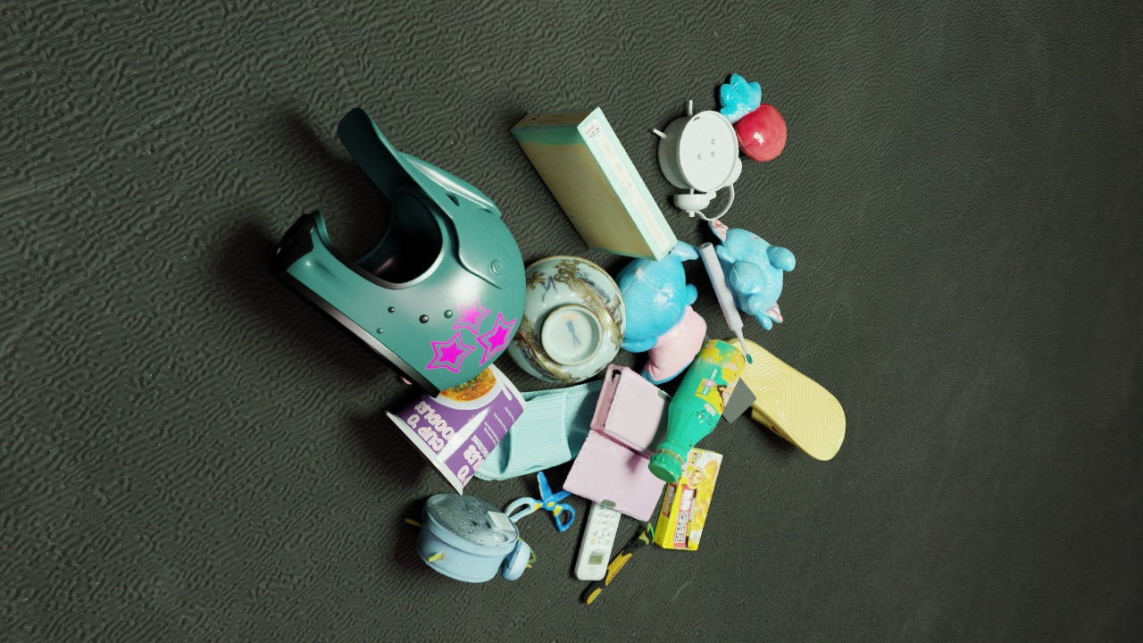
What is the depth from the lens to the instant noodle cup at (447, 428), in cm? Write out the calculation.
Edge pixels: (422, 455), (506, 376)
Real size across the view ≈ 12.9 cm
Size in pixels = sqrt((506 - 422)^2 + (455 - 376)^2) = 115 px
Focal length ≈ 820 px
Distance from the camera = focal length * real size / size in pixels = 820 * 12.9 / 115 = 92.0 cm
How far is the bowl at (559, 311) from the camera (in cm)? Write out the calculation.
Edge pixels: (564, 255), (564, 383)
Real size across the view ≈ 15.3 cm
Size in pixels = 383 - 255 = 128 px
Distance from the camera = focal length * real size / size in pixels = 820 * 15.3 / 128 = 98.0 cm
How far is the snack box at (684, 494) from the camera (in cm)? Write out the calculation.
Edge pixels: (701, 449), (673, 549)
Real size across the view ≈ 15.6 cm
Size in pixels = sqrt((701 - 673)^2 + (549 - 449)^2) = 104 px
Distance from the camera = focal length * real size / size in pixels = 820 * 15.6 / 104 = 123.0 cm
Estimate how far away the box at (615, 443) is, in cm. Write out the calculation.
Edge pixels: (649, 382), (603, 504)
Real size across the view ≈ 17.8 cm
Size in pixels = sqrt((649 - 603)^2 + (504 - 382)^2) = 130 px
Distance from the camera = focal length * real size / size in pixels = 820 * 17.8 / 130 = 112.3 cm
